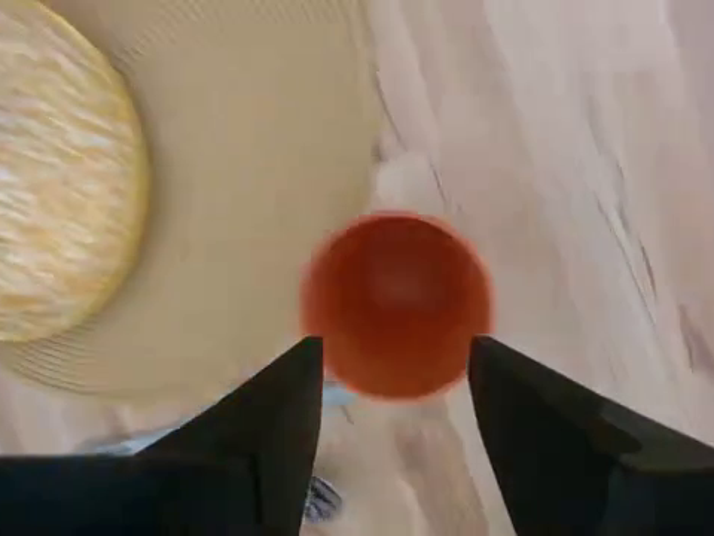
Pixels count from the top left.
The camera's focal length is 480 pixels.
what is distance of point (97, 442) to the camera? From the look of it, point (97, 442) is 13.3 in from the camera.
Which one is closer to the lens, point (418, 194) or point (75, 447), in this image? In the comparison between point (418, 194) and point (75, 447), the closer to the camera is point (418, 194).
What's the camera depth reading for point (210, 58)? Along the camera's viewing axis, point (210, 58) is 11.5 in out.
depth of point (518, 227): Looking through the camera, point (518, 227) is about 11.1 in away.
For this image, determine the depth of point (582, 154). In camera coordinates, point (582, 154) has a depth of 10.7 in.
